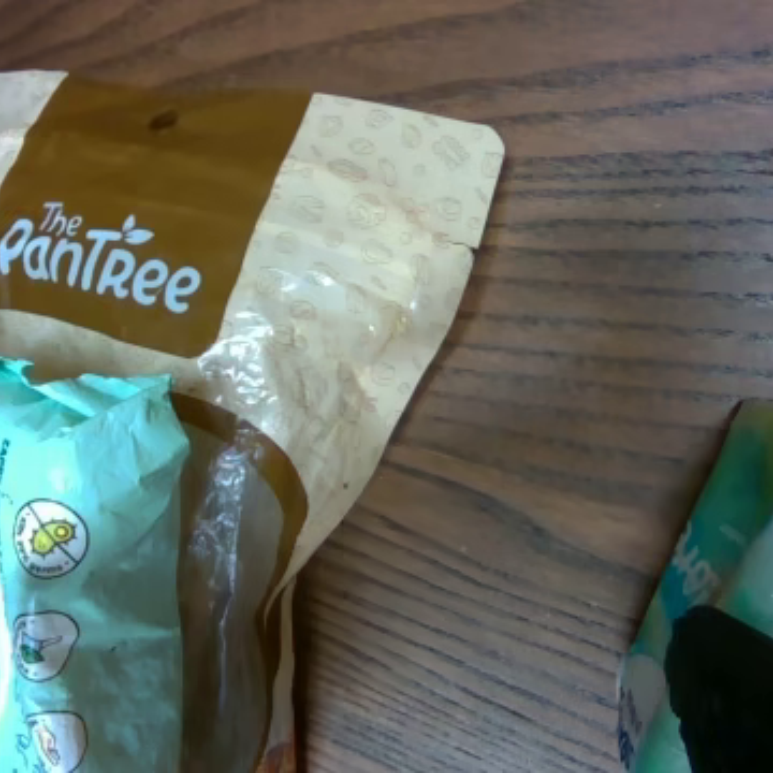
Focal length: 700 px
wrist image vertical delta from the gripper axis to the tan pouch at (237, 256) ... 4 cm up.
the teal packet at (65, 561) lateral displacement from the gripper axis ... 4 cm to the left.
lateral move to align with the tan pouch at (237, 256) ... 2 cm to the left.
